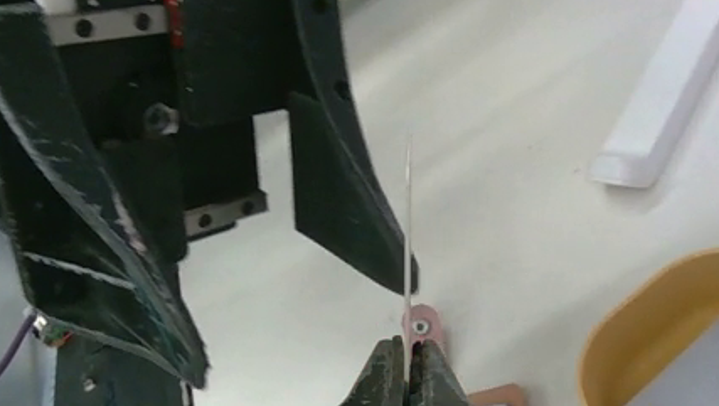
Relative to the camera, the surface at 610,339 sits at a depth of 0.298 m.
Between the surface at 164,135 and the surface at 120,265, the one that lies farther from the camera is the surface at 164,135.
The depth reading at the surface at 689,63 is 0.404 m.
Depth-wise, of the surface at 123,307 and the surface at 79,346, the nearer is the surface at 123,307.
